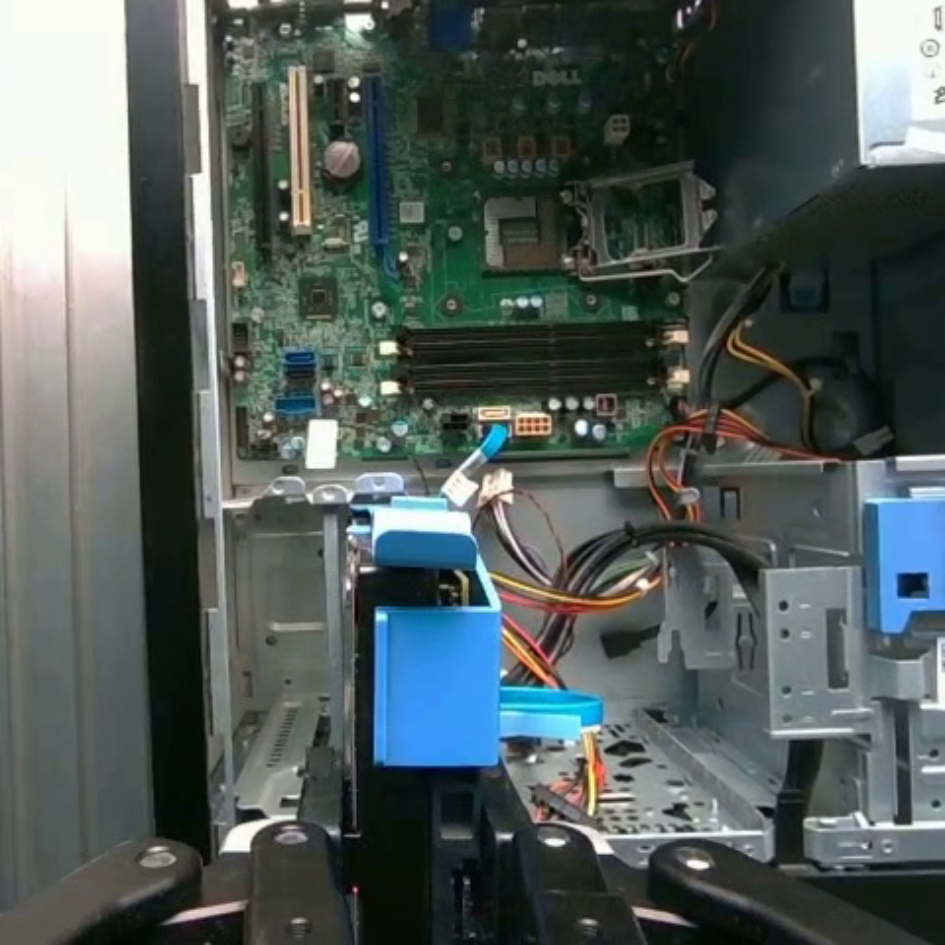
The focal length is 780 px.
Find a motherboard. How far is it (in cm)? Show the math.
Pixel: (467, 217)
Edge pixels: (227, 235), (707, 225)
Span in pixels = √((707 − 227)² + (235 − 225)²) = 480 px
True span ≈ 24.9 cm
Depth = focal length × true span / span in pixels = 780 × 24.9 / 480 = 40.5 cm
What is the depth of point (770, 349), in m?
0.424
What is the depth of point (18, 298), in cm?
44.3
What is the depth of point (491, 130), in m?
0.416
